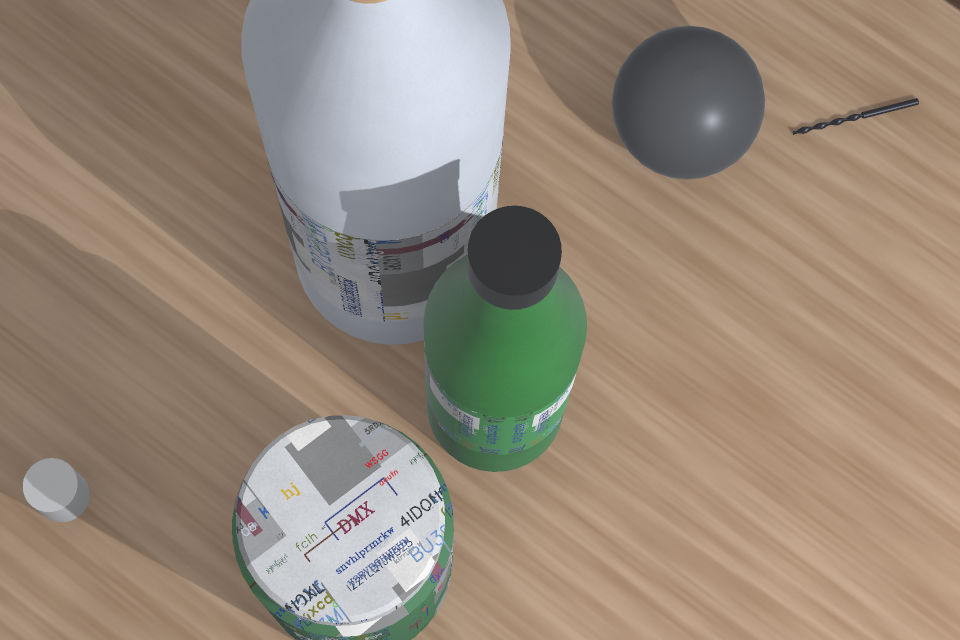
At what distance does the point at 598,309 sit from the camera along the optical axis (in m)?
0.83

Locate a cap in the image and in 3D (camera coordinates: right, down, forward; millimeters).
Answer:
(56, 490), at (-176, 71, 780)

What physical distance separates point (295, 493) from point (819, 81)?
334 mm

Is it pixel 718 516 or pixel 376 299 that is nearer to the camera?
pixel 376 299

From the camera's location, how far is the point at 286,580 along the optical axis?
2.219 feet

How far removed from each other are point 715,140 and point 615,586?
0.19 m

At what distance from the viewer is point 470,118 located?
60.3 cm

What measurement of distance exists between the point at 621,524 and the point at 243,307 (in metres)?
0.19

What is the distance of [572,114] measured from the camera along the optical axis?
0.86 metres

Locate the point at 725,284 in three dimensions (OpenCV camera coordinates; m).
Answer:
(0.109, -0.016, 0.838)

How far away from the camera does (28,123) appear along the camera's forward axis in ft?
2.79

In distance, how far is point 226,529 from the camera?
2.643 feet

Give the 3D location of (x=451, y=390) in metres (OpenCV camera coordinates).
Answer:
(-0.010, 0.026, 0.692)

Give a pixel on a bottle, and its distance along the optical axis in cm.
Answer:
[503, 343], 64.8 cm

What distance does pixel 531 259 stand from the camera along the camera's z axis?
59.8cm

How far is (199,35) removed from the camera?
33.98 inches

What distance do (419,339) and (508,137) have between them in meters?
0.10

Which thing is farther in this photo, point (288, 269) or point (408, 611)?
point (288, 269)

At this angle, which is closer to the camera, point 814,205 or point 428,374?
point 428,374
